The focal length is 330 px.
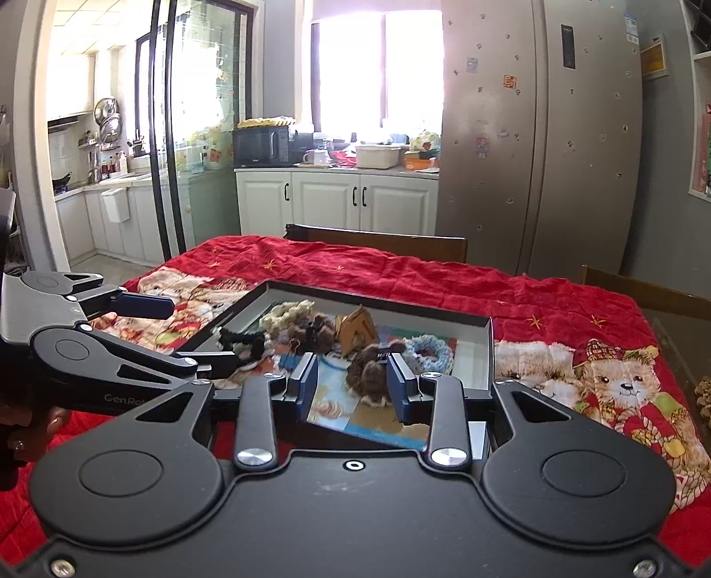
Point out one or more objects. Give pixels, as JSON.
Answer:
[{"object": "pale blue scrunchie", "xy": [429, 352]}]

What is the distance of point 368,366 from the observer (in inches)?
11.77

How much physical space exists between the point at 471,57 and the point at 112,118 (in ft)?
12.294

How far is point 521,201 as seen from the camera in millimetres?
1234

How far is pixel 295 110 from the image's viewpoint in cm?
215.8

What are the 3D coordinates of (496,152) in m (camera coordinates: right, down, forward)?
(0.584, -0.521, 1.196)

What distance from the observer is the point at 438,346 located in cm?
36.7

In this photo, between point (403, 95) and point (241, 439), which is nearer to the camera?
point (241, 439)

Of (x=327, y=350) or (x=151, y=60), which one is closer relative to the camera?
(x=327, y=350)

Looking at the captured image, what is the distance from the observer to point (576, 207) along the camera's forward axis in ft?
3.758

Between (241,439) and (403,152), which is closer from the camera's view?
(241,439)

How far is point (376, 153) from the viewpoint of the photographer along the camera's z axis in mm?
1834

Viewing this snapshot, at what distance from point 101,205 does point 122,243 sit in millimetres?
505

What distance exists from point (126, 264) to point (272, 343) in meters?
3.085

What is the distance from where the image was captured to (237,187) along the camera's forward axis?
7.044ft

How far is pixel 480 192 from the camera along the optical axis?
1291 mm

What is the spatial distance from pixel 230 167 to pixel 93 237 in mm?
2127

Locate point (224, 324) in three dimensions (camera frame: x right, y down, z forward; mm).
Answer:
(-165, 56, 398)
